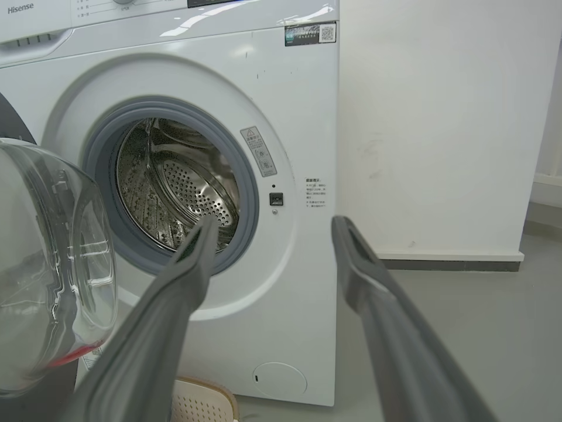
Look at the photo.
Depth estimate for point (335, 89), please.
38.9 centimetres
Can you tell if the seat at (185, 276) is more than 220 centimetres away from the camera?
not in frame
